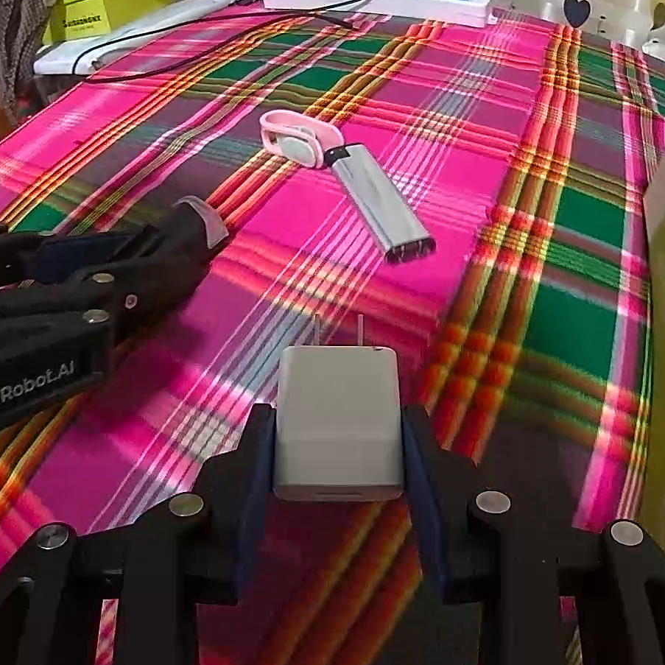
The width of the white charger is 3.2cm.
